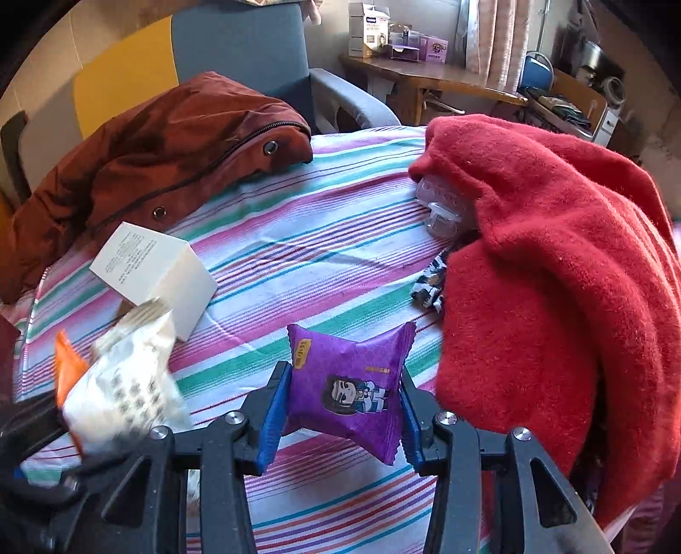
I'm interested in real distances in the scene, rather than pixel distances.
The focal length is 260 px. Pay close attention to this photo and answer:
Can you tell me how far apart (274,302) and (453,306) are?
11.4 centimetres

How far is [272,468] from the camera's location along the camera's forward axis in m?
0.116

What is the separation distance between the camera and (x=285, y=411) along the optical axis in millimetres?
92

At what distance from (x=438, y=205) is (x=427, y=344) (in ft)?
0.349

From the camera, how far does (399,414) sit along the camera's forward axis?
88mm

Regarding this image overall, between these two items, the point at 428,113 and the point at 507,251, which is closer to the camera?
the point at 507,251

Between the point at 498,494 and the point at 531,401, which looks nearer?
the point at 498,494

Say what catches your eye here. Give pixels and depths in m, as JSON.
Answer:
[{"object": "red blanket", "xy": [553, 272], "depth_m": 0.091}, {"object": "rust-brown jacket", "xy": [162, 170], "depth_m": 0.197}, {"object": "purple snack packet", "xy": [347, 385], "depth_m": 0.090}, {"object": "striped cloth", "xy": [298, 238], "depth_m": 0.195}]

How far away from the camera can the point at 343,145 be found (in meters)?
0.267

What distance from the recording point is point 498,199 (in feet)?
0.459

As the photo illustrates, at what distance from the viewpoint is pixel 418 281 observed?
0.166 metres

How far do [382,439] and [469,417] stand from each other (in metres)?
0.059

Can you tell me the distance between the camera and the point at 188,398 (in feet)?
0.447

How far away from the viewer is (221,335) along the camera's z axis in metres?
0.159

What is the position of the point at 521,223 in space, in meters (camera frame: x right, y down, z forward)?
(0.105, -0.043, 0.120)

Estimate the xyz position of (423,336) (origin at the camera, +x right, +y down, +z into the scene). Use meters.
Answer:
(0.052, 0.023, 0.155)

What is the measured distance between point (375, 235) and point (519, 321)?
0.403 feet

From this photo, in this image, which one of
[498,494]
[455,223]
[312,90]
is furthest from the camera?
[312,90]
